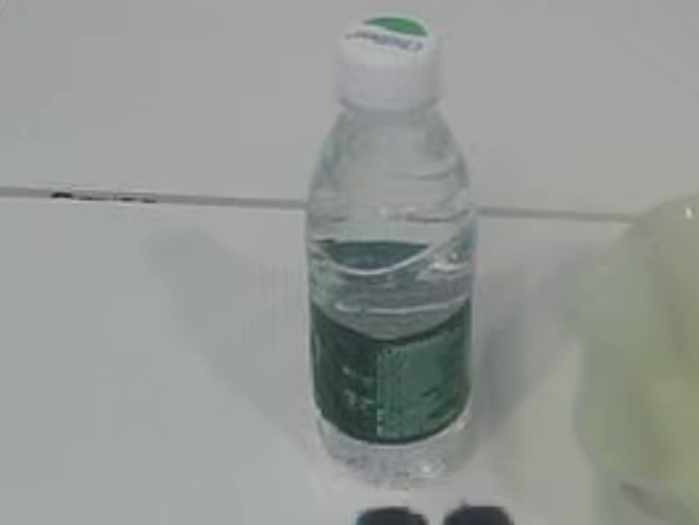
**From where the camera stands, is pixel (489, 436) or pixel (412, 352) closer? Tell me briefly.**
Pretty sure it's pixel (412, 352).

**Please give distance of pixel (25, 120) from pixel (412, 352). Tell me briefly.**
32.6 centimeters or so.

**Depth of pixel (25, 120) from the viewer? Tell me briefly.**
Approximately 67.6 centimeters.

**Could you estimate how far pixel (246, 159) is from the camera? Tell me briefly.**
Depth: 64.5 centimeters.

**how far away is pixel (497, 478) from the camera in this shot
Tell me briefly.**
Its depth is about 48.1 centimeters.

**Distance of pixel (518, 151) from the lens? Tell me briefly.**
Roughly 64.8 centimeters.

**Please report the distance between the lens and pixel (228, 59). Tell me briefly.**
Roughly 72.1 centimeters from the viewpoint.

